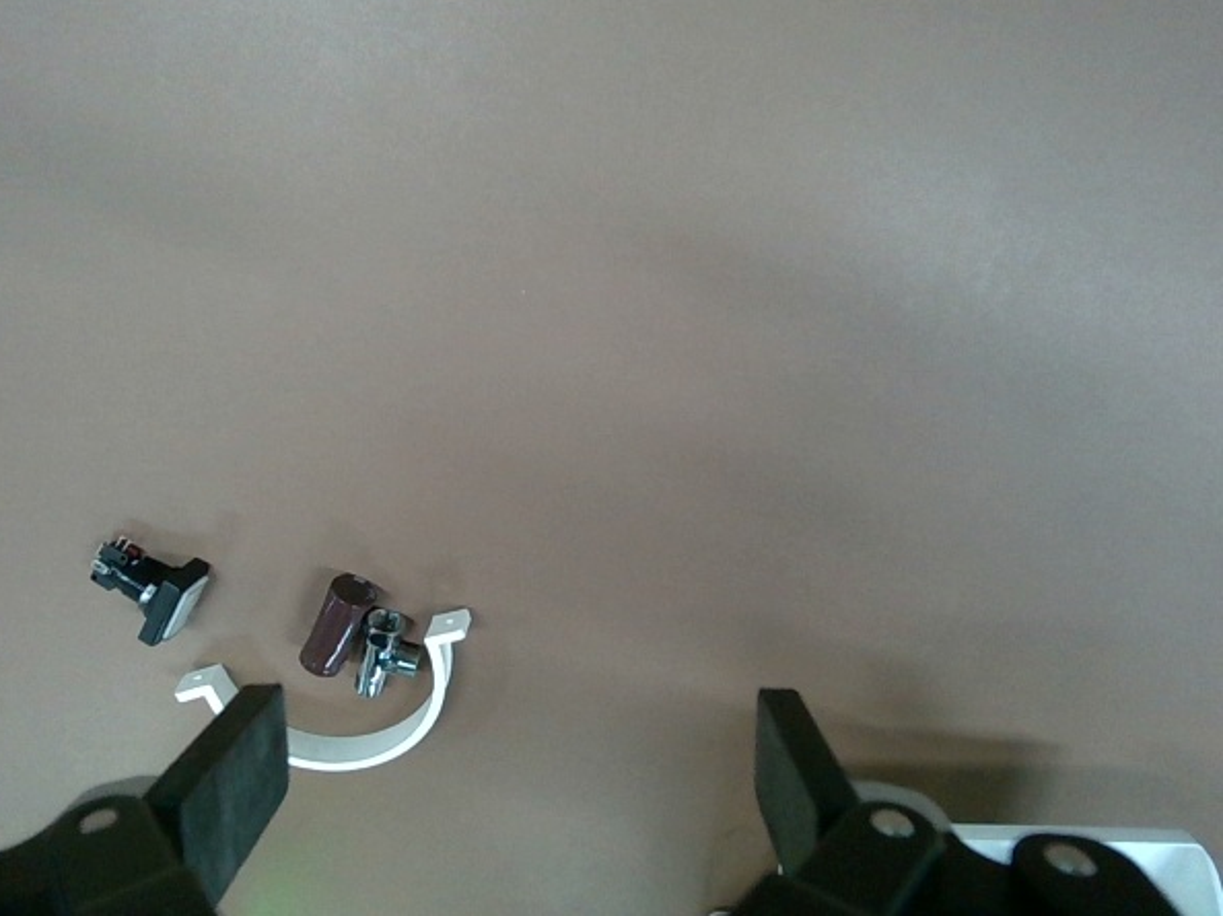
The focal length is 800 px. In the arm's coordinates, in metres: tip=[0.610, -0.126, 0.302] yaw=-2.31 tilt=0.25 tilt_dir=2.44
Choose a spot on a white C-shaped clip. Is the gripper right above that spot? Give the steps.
White C-shaped clip: at (369, 742)
Where the gripper would land: (545, 360)
Error right in the image ≈ -0.129 m
Error up in the image ≈ -0.267 m
Image right, in the arm's axes = (cos(yaw), sin(yaw)) = (cos(-2.31), sin(-2.31)) = (-0.674, -0.739)
Image up, in the arm's axes = (-sin(yaw), cos(yaw)) = (0.739, -0.674)
Move = error right × image right + error up × image up = -0.129 × (-0.674, -0.739) + (-0.267) × (0.739, -0.674) = (-0.110, 0.275) m
Target = tip + move = (0.610, -0.126) + (-0.110, 0.275) = (0.500, 0.149) m
Distance to move = √((-0.110)² + 0.275²) = 0.296 m
Lined up (within 0.02 m)? 0.296 ≥ 0.02, so no
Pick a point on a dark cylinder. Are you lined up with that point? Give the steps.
Dark cylinder: at (334, 622)
Where the gripper would land: (545, 360)
Error right in the image ≈ -0.134 m
Error up in the image ≈ -0.157 m
Image right, in the arm's axes = (cos(yaw), sin(yaw)) = (cos(-2.31), sin(-2.31)) = (-0.674, -0.739)
Image up, in the arm's axes = (-sin(yaw), cos(yaw)) = (0.739, -0.674)
Move = error right × image right + error up × image up = -0.134 × (-0.674, -0.739) + (-0.157) × (0.739, -0.674) = (-0.026, 0.205) m
Target = tip + move = (0.610, -0.126) + (-0.026, 0.205) = (0.584, 0.079) m
Distance to move = √((-0.026)² + 0.205²) = 0.207 m
Lined up (within 0.02 m)? 0.207 ≥ 0.02, so no
